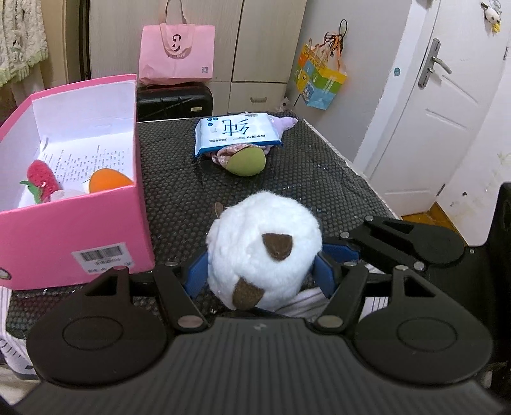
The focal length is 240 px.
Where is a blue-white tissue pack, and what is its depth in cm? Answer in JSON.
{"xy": [215, 133], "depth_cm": 34.2}
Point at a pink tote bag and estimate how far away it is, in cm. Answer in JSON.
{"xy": [176, 54], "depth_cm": 79.5}
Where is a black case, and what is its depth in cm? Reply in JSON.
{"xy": [185, 100], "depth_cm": 86.5}
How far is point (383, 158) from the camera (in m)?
0.920
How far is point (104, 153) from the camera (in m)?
0.315
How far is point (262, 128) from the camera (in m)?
0.358
